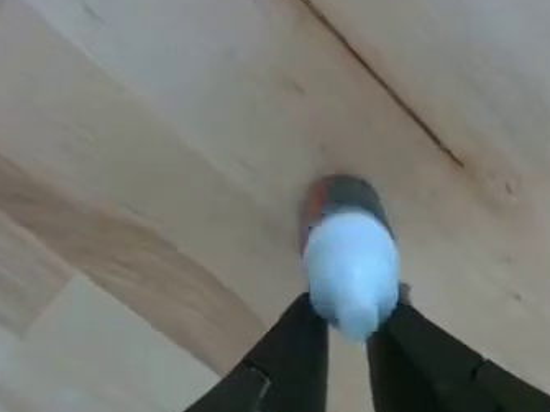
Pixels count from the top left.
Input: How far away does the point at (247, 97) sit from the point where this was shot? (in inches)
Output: ~4.6 inches.
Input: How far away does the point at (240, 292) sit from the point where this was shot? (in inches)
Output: ~5.2 inches.
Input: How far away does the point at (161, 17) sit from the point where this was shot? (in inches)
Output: ~4.4 inches.
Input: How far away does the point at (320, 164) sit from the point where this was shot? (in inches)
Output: ~4.7 inches.
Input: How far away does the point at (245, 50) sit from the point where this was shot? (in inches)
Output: ~4.5 inches.
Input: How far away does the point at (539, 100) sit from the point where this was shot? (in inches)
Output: ~4.4 inches.
